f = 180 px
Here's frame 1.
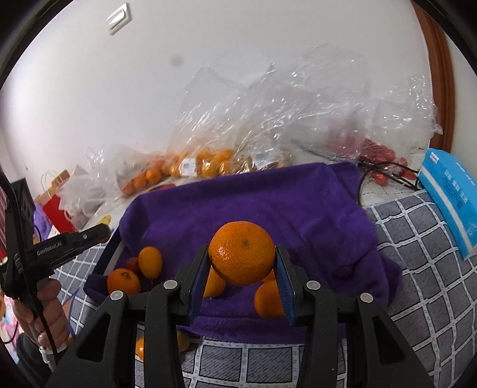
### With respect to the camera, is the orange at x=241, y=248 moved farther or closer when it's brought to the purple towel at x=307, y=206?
farther

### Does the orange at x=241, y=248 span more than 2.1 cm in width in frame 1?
Yes.

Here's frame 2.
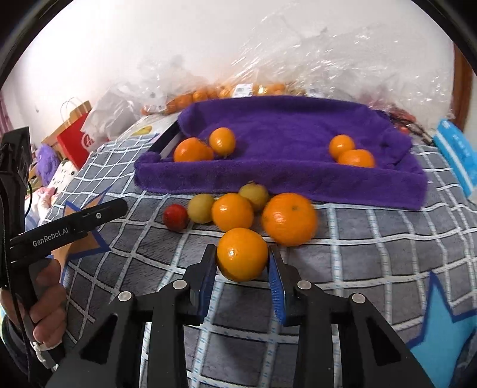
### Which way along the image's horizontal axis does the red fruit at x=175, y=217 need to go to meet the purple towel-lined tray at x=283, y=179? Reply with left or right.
right

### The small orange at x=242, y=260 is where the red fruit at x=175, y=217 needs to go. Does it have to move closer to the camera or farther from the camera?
closer

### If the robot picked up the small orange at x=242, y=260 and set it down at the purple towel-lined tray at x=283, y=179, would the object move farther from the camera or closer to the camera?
farther

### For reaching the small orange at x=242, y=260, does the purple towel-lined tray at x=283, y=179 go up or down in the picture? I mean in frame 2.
down

